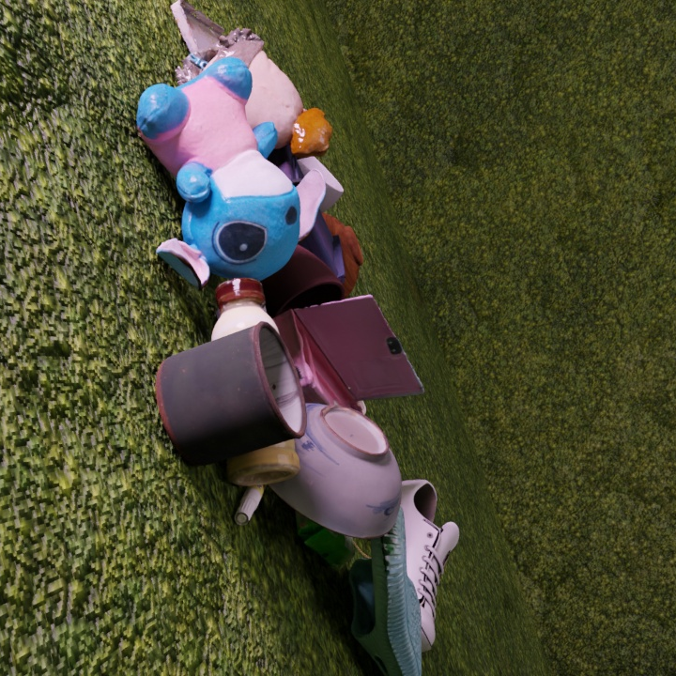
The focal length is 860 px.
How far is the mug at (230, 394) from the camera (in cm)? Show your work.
Opposite edges: (161, 416), (298, 374)
Real size across the line of sight ≈ 10.2 cm
Apparent size = sqrt((298 - 161)^2 + (416 - 374)^2) = 143 px
Distance from the camera = focal length * real size / apparent size = 860 * 10.2 / 143 = 61.3 cm
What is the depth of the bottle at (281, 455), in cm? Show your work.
Opposite edges: (240, 278), (263, 487)
Real size across the line of sight ≈ 16.7 cm
Apparent size = sqrt((263 - 240)^2 + (487 - 278)^2) = 210 px
Distance from the camera = focal length * real size / apparent size = 860 * 16.7 / 210 = 68.4 cm
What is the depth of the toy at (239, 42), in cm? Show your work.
Opposite edges: (189, 54), (330, 145)
Real size across the line of sight ≈ 17.5 cm
Apparent size = sqrt((330 - 189)^2 + (145 - 54)^2) = 168 px
Distance from the camera = focal length * real size / apparent size = 860 * 17.5 / 168 = 89.6 cm
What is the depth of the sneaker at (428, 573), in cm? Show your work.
Opposite edges: (415, 479), (429, 650)
Real size across the line of sight ≈ 21.0 cm
Apparent size = sqrt((429 - 415)^2 + (650 - 479)^2) = 172 px
Distance from the camera = focal length * real size / apparent size = 860 * 21.0 / 172 = 105.0 cm
